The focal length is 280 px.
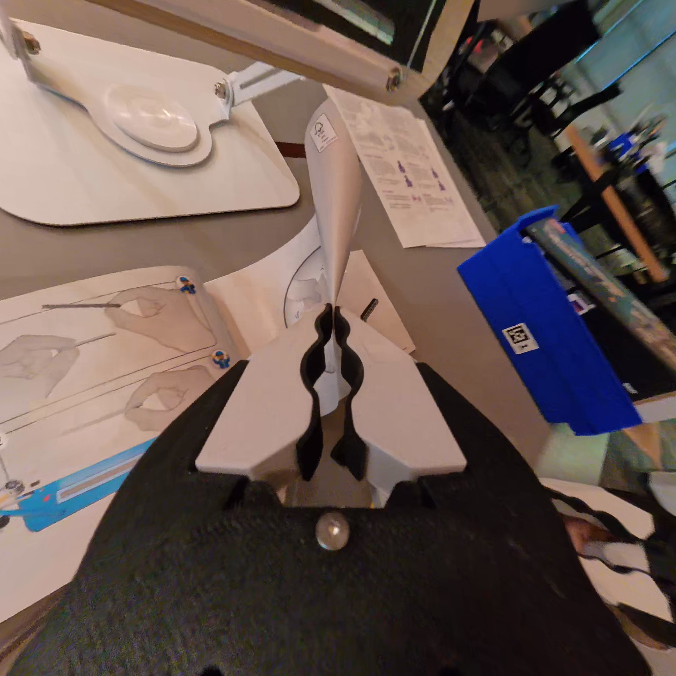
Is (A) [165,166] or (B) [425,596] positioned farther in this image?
(A) [165,166]

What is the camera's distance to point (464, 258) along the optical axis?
1.483 feet

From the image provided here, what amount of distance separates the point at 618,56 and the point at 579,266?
745.2 centimetres

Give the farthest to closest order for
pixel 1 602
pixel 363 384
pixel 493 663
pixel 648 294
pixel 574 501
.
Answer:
pixel 648 294 → pixel 574 501 → pixel 1 602 → pixel 363 384 → pixel 493 663

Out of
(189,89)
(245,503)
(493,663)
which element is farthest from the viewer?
(189,89)

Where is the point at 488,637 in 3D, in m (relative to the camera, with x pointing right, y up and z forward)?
(0.021, -0.041, 0.039)

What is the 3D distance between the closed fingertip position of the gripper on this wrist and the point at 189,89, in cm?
27.9

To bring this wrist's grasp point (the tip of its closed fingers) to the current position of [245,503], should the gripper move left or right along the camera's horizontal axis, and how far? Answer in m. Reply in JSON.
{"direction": "left", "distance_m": 0.019}

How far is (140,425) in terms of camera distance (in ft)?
0.451

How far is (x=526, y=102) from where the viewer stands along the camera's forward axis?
376.0cm

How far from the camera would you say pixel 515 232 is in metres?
0.347

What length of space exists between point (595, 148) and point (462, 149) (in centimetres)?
160.3

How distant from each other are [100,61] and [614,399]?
0.606 m

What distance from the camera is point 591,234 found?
12.801 ft

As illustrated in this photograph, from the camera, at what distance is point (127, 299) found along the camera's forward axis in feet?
0.493

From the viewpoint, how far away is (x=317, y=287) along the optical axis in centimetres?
17.1

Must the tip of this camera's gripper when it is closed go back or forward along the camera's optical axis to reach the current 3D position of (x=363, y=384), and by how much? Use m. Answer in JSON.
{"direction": "back", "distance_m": 0.066}

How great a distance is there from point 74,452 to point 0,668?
0.281ft

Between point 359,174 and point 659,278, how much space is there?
1.663 m

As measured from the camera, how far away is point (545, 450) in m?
0.390

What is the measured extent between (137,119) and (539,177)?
4956 mm

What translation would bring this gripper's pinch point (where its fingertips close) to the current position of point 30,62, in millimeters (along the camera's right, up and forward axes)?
(-204, 168, 35)

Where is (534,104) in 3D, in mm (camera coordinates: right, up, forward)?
(2342, 2778, 3372)

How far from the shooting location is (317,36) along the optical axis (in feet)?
0.438

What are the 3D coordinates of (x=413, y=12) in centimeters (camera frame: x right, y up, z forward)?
(4.4, 19.0, 16.6)

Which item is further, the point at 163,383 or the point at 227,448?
the point at 163,383

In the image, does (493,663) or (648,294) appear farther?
(648,294)
